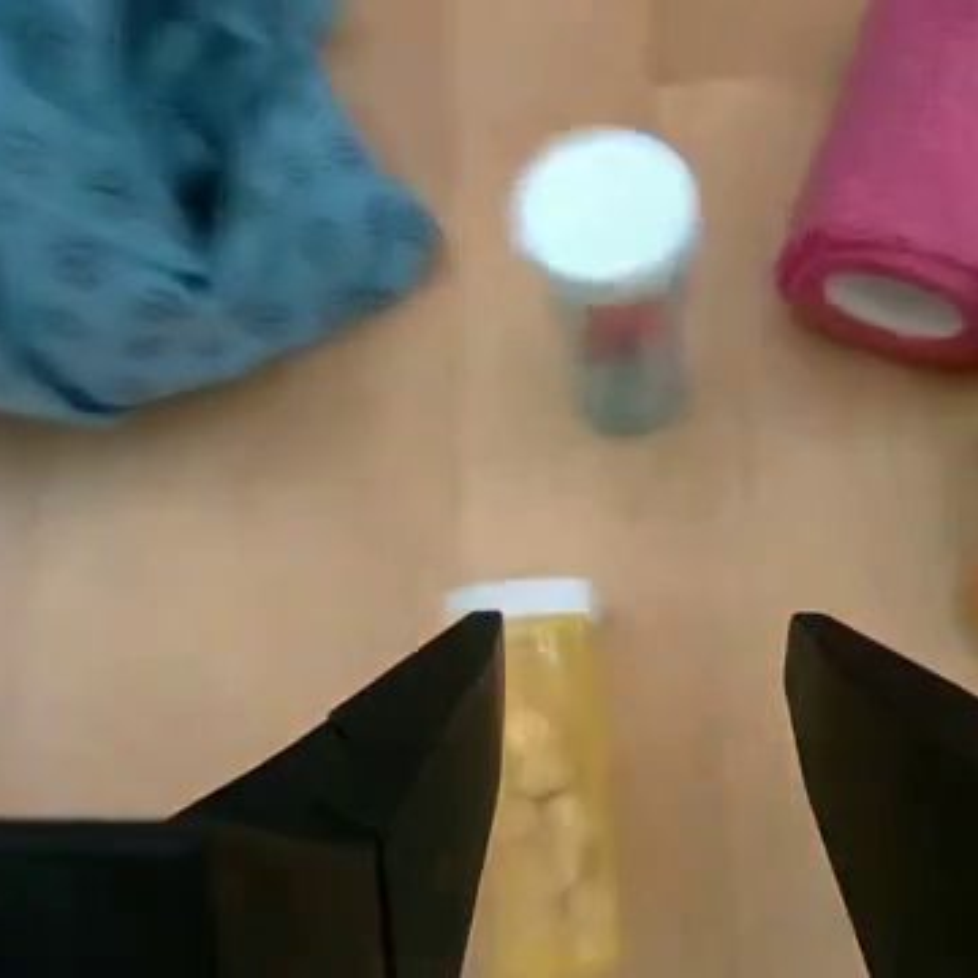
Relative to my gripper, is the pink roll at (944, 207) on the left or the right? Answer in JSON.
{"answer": "right"}
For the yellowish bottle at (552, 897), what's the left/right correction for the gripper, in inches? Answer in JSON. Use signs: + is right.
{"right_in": -0.4}
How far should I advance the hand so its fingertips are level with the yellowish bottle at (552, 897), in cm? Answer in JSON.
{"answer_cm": 3.8}
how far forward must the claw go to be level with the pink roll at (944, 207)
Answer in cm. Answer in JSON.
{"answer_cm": 8.4}
